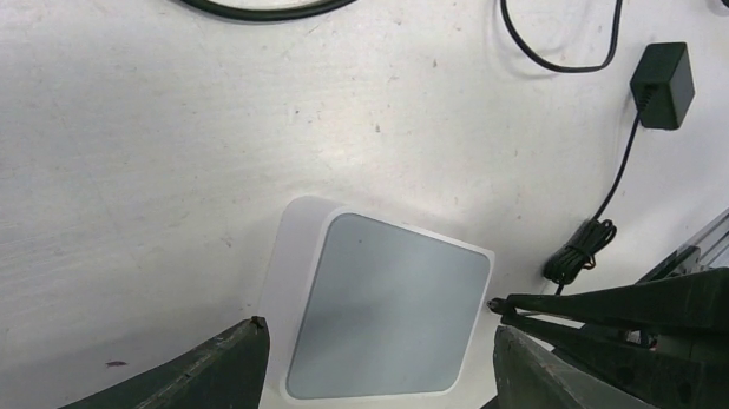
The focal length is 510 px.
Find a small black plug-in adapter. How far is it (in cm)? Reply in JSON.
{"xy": [661, 79], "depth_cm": 32.0}
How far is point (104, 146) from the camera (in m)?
0.130
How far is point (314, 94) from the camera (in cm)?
17.0
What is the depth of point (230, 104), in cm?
15.1
